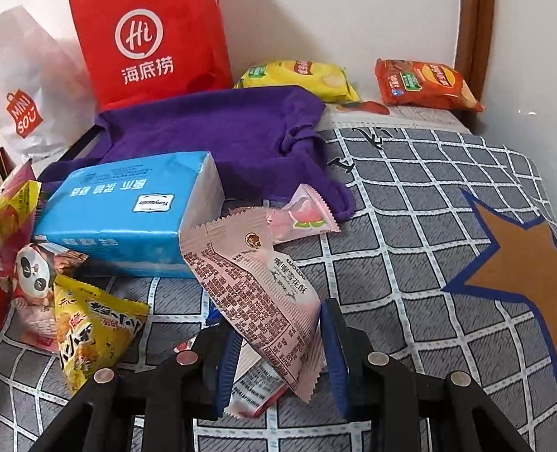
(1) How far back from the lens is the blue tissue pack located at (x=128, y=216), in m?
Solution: Roughly 0.160 m.
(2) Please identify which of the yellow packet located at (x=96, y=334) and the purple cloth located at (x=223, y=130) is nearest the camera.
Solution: The yellow packet.
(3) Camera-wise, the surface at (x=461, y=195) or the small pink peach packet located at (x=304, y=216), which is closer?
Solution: The small pink peach packet located at (x=304, y=216).
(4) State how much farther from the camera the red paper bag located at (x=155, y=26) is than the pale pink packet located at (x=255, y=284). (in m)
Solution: Roughly 0.191 m.
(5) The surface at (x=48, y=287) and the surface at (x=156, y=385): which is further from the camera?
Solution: The surface at (x=48, y=287).
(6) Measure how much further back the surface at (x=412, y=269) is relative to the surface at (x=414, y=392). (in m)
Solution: Roughly 0.121 m.
